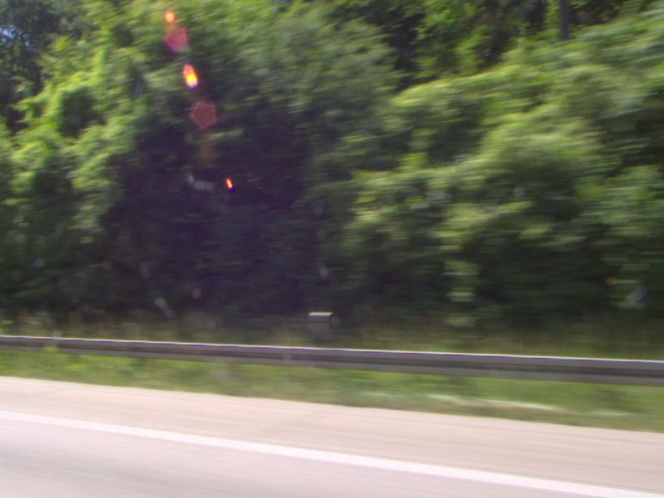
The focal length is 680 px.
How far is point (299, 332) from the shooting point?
14.7 m

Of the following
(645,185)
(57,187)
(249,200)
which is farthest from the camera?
(57,187)

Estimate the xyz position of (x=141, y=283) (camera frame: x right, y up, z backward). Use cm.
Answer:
(-502, -86, -1738)

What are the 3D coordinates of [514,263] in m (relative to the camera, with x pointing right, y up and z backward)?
(3.55, -0.30, -13.78)

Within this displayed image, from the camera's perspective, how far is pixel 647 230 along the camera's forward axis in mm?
11823

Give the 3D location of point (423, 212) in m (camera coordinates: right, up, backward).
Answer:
(1.90, 0.72, -14.64)

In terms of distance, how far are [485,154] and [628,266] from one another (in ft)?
12.2

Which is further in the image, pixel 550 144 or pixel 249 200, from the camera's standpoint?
pixel 249 200

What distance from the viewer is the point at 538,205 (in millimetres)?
13350

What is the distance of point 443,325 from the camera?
13663 mm

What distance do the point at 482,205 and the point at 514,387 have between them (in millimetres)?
5032

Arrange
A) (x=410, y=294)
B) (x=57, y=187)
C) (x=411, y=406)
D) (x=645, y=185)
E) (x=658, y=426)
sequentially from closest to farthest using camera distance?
(x=658, y=426) < (x=411, y=406) < (x=645, y=185) < (x=410, y=294) < (x=57, y=187)

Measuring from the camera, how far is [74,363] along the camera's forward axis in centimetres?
1312

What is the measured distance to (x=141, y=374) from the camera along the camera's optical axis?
12021 mm

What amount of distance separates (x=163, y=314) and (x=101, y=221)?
2967mm

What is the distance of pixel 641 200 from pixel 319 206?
6447 millimetres

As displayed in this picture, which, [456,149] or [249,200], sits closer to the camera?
[456,149]

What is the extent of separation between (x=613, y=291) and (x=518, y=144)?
130 inches

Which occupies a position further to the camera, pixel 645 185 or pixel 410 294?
pixel 410 294

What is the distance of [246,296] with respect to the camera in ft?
53.7

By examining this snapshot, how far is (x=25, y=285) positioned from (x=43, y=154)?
4.07 meters

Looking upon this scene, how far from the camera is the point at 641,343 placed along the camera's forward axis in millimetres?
11910

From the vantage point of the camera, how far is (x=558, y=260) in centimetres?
1315
